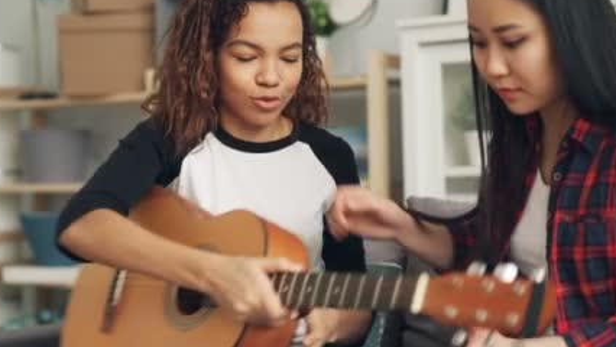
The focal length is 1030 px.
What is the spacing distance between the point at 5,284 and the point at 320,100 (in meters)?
2.14

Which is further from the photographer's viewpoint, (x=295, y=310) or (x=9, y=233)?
(x=9, y=233)

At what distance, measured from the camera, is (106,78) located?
2981 mm

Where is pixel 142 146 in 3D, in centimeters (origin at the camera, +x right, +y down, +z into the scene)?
(-24, -4, 147)

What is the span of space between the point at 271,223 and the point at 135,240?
0.60ft

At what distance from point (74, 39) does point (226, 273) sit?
1.90 metres

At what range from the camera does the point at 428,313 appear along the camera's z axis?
1.05m

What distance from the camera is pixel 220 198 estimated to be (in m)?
1.47

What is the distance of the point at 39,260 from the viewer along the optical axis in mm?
3181

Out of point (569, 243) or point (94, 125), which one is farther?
point (94, 125)

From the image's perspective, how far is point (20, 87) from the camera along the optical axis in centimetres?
340

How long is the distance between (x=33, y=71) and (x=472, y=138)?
1.81 metres

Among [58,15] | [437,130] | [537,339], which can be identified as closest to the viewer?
[537,339]

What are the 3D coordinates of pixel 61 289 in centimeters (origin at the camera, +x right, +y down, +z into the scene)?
(-84, 40, 350)

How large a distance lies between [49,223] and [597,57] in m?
2.26

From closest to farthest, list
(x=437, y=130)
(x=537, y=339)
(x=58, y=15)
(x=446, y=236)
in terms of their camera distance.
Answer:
(x=537, y=339)
(x=446, y=236)
(x=437, y=130)
(x=58, y=15)

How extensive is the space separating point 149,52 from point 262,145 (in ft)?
5.17

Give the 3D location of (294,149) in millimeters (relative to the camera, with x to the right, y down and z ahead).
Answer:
(-20, -35, 1516)

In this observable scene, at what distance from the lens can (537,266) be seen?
50.5 inches

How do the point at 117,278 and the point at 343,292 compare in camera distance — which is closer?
the point at 343,292

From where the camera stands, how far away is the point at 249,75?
1438mm

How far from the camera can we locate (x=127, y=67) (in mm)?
2972

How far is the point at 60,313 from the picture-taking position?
3375 mm
